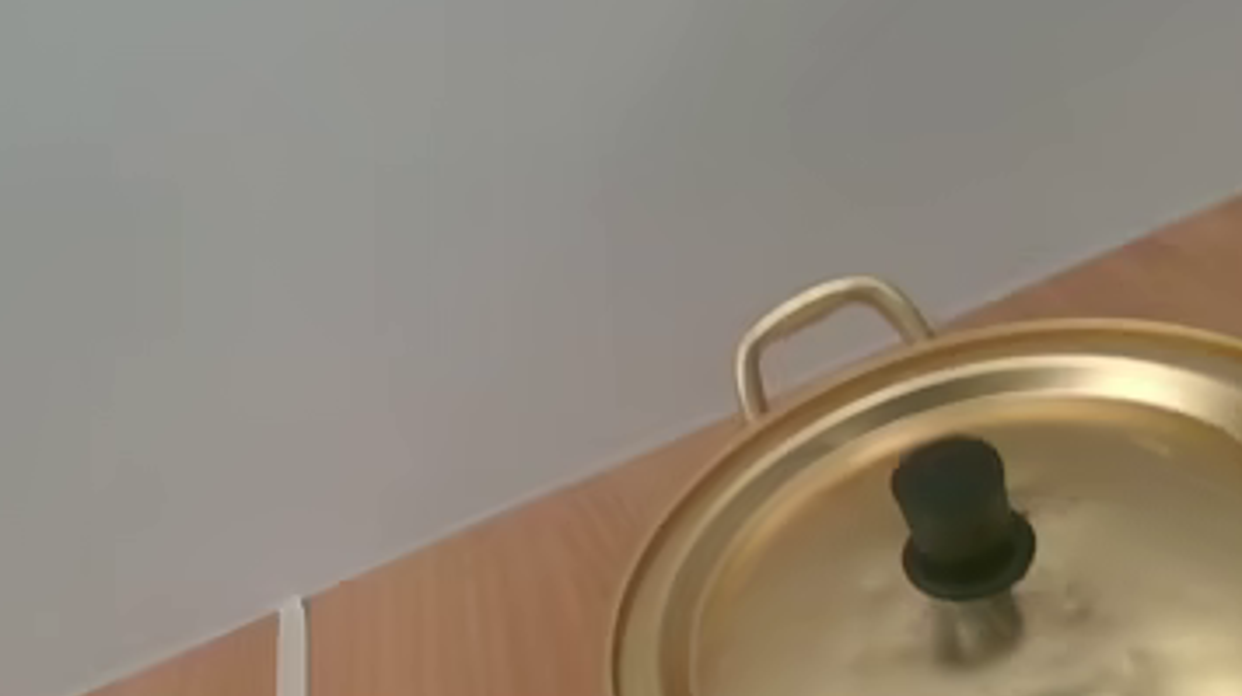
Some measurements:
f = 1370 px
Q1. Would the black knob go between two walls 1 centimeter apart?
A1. Nope.

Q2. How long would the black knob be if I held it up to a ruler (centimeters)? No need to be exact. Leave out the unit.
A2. 3

